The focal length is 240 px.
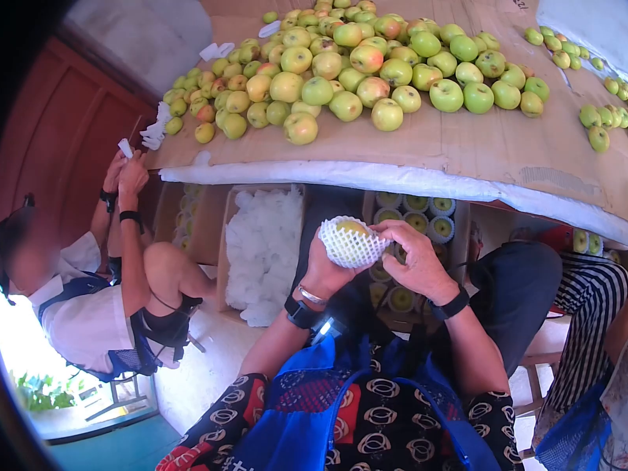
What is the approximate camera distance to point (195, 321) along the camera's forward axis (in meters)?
0.977

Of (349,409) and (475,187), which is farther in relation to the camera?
(475,187)

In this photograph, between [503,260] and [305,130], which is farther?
[305,130]

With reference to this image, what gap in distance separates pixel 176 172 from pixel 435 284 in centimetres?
69.1

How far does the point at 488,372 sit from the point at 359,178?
0.387 metres

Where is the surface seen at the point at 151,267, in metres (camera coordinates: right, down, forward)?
(-0.408, 0.072, 0.493)

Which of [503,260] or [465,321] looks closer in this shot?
[465,321]

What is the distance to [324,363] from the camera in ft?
0.883

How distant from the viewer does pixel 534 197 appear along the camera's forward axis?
0.291m

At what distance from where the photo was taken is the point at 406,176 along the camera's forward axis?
38.9 cm

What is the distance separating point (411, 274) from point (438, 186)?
0.561ft

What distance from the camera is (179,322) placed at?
67.2 centimetres

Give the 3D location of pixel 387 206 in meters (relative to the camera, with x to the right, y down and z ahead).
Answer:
(0.216, -0.088, 0.692)

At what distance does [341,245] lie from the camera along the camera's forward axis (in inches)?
13.05

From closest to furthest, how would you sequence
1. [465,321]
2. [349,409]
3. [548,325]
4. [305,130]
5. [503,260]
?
[349,409] < [465,321] < [503,260] < [305,130] < [548,325]

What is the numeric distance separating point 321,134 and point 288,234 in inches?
12.65

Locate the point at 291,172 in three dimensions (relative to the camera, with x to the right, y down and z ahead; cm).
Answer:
(-4.8, -12.4, 46.9)

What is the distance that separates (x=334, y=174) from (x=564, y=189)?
466 millimetres

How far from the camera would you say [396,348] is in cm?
32.1

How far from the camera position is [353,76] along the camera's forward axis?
1.321ft

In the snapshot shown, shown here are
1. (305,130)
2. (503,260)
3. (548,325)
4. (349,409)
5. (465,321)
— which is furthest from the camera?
(548,325)

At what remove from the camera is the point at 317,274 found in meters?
0.349

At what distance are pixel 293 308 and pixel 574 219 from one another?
55.3cm
